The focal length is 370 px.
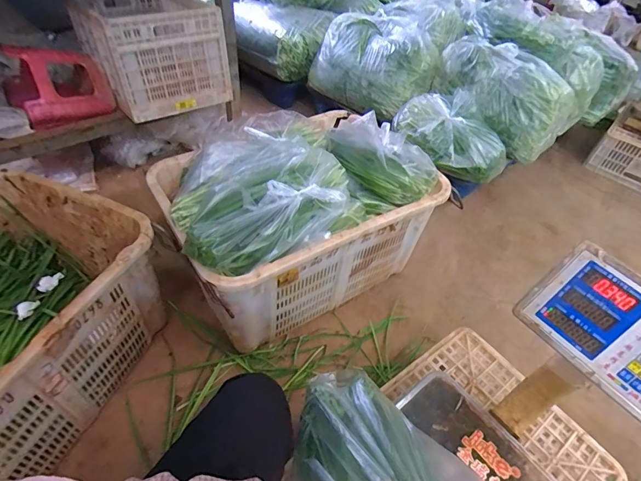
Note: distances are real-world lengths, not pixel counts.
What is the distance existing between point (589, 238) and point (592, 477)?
36.72 inches

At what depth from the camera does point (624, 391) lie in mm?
488

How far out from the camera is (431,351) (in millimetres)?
837

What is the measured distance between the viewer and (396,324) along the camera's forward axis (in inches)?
42.36

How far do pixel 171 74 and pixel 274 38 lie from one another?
2.125 ft

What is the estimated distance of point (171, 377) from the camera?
3.050 ft

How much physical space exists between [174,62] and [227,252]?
807 mm

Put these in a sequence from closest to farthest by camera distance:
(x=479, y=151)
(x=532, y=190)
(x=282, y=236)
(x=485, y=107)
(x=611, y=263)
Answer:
1. (x=611, y=263)
2. (x=282, y=236)
3. (x=479, y=151)
4. (x=485, y=107)
5. (x=532, y=190)

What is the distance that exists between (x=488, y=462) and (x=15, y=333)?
950 millimetres

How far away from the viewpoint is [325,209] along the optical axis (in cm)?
77.6

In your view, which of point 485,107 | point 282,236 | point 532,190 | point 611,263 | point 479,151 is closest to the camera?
point 611,263

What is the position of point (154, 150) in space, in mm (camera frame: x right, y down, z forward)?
(-689, -371, 1529)

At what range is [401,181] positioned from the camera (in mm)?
878

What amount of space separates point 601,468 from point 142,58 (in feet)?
4.86

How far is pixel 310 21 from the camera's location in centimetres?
163.9

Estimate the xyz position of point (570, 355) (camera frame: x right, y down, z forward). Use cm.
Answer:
(35.6, 16.4, 52.6)

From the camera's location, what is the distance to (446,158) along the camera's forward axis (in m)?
1.25

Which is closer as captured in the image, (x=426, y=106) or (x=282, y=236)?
(x=282, y=236)

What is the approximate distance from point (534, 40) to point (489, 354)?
115.7 centimetres

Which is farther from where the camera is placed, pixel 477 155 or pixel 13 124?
pixel 13 124

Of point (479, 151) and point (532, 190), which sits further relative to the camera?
point (532, 190)

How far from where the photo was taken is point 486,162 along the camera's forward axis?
1240mm

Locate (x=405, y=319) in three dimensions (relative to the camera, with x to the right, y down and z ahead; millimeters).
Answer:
(250, 232, 1090)
